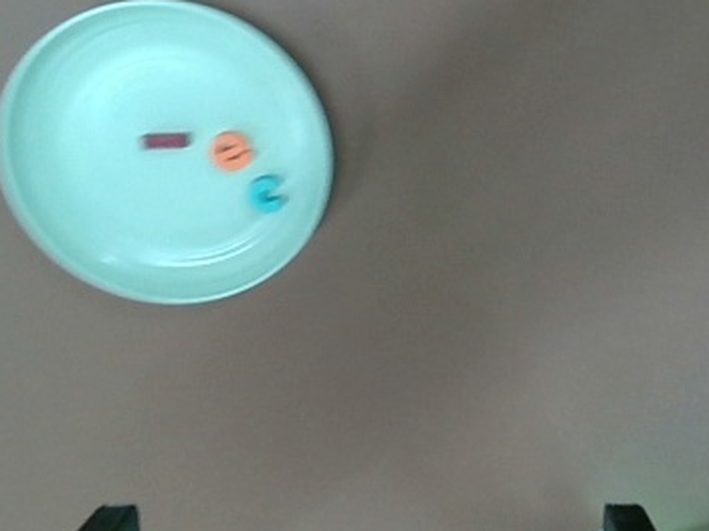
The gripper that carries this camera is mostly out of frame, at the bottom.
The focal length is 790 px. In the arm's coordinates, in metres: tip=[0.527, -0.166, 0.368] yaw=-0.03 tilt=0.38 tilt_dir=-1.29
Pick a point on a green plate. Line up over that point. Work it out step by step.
Green plate: at (106, 239)
Spot straight below the gripper: (336, 72)
Gap right in the picture ≈ -0.157 m
Gap up in the picture ≈ -0.099 m
Picture right, in the arm's axes = (cos(yaw), sin(yaw)) = (cos(-0.03), sin(-0.03)) = (1.000, -0.030)
Picture up, in the arm's axes = (-sin(yaw), cos(yaw)) = (0.030, 1.000)
Move = gap right * picture right + gap up * picture up = -0.157 * (1.000, -0.030) + (-0.099) * (0.030, 1.000) = (-0.160, -0.094) m
New position = tip + move = (0.527, -0.166) + (-0.160, -0.094) = (0.367, -0.260) m
Distance to move = sqrt((-0.160)^2 + (-0.094)^2) = 0.186 m
Lined up before moving (within 0.02 m)? 0.186 >= 0.02, so no
